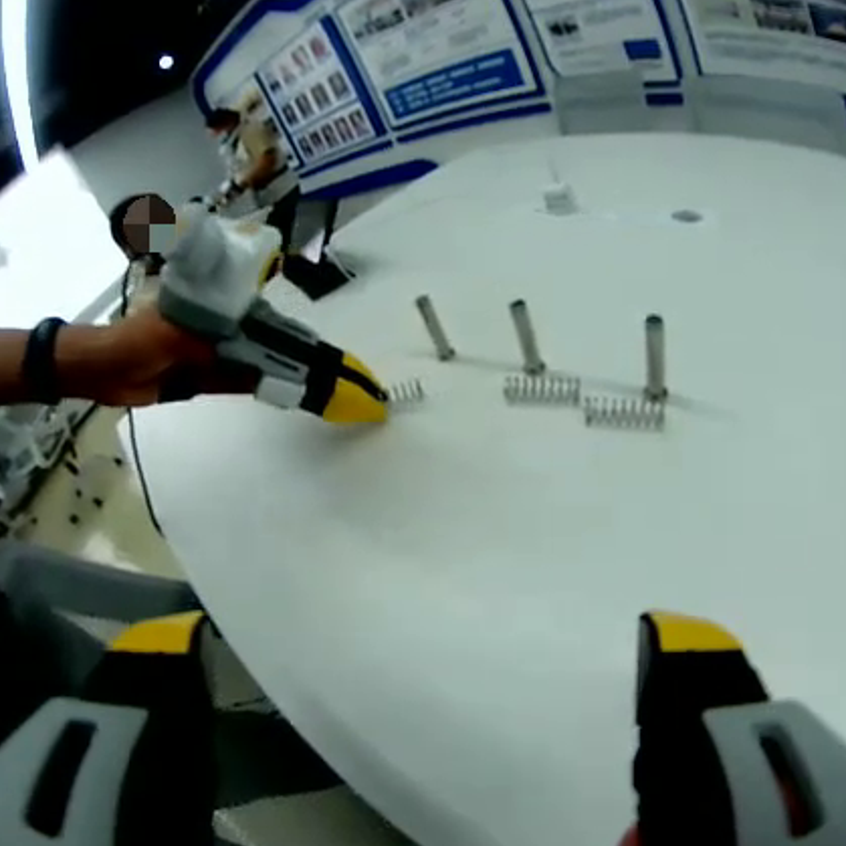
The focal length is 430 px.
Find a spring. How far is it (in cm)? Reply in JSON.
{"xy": [544, 390], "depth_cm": 28.1}
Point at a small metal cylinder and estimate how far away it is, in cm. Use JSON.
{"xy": [445, 350], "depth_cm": 34.6}
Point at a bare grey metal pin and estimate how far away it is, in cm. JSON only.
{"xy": [655, 334], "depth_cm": 21.0}
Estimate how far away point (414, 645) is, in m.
0.19
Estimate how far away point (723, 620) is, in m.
0.14
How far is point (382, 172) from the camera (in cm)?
276.1
